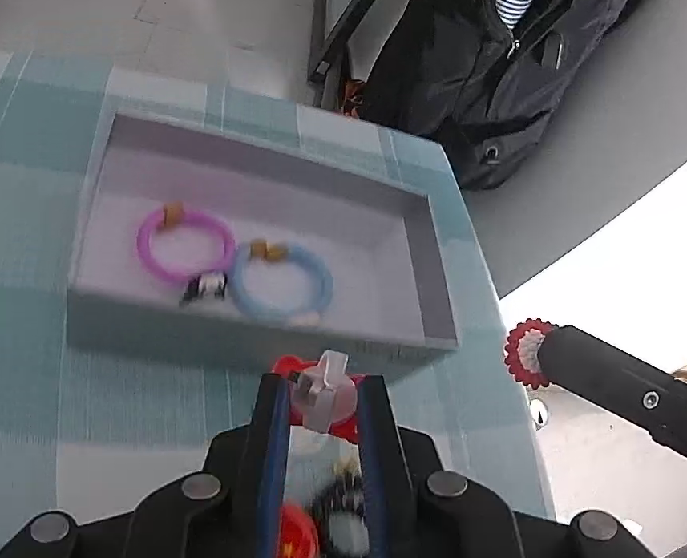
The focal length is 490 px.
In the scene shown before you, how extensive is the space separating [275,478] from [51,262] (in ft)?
0.63

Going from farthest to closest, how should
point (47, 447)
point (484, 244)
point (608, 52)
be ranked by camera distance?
point (484, 244) > point (608, 52) > point (47, 447)

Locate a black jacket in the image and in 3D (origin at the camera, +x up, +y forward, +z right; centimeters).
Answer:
[521, 46], at (24.1, 45.3, 18.9)

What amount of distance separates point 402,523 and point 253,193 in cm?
22.1

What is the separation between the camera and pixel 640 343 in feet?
2.63

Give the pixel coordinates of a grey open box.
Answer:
(425,247)

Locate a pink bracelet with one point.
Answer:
[152,255]

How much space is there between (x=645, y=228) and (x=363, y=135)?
1.094 ft

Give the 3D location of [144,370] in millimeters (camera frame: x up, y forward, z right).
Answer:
(-44, 218, -94)

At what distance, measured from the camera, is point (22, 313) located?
0.20m

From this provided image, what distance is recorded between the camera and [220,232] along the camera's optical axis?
0.26 meters

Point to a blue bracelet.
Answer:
(321, 287)

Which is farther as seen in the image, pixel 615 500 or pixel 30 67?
pixel 615 500

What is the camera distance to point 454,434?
0.949ft

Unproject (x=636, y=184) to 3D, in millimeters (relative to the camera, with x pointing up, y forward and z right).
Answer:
(94, 432, 298)

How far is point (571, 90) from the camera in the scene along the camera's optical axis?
522mm

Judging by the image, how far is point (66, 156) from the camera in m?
0.25

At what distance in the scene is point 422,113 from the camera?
533 millimetres

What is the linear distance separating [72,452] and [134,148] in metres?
0.15

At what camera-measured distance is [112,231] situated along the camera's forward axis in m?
0.24

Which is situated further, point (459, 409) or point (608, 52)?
point (608, 52)
